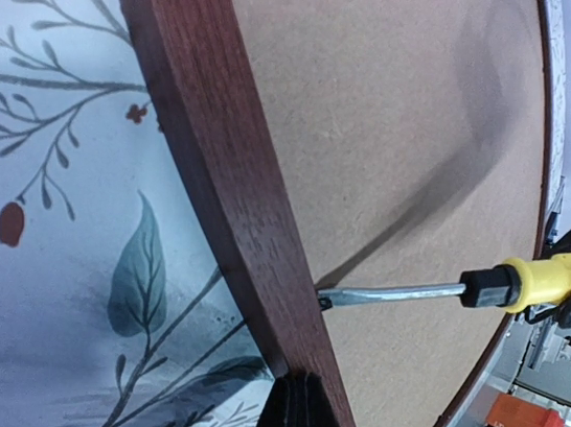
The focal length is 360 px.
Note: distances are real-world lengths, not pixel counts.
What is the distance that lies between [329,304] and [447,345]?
0.133 meters

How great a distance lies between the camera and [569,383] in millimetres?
2911

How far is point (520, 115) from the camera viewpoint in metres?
0.200

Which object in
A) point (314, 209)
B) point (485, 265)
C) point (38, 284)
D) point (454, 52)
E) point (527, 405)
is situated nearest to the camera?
point (38, 284)

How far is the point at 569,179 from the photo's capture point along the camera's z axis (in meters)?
0.498

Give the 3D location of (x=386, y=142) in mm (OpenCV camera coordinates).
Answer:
(31, -22, 106)

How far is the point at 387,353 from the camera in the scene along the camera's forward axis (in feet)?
0.458

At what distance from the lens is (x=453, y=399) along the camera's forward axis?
0.245m

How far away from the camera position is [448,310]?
0.176 m

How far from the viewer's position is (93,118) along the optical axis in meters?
0.059

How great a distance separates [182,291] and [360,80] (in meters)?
0.072

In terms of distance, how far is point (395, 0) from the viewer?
95 mm

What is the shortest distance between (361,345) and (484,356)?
0.227 meters

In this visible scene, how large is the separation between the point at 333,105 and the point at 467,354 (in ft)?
0.755

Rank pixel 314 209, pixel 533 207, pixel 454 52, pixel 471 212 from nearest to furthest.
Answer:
pixel 314 209 < pixel 454 52 < pixel 471 212 < pixel 533 207

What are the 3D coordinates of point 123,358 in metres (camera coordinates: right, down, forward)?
(-0.038, 0.034, 0.072)

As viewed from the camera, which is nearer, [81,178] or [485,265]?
[81,178]

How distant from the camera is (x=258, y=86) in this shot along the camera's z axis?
0.073 m

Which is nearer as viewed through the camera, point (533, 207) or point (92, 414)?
point (92, 414)

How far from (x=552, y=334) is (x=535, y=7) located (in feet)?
4.206

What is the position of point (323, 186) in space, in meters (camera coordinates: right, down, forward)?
(0.010, -0.007, 0.092)

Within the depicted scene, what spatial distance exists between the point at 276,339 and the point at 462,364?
0.216 metres

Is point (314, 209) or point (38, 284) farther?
point (314, 209)
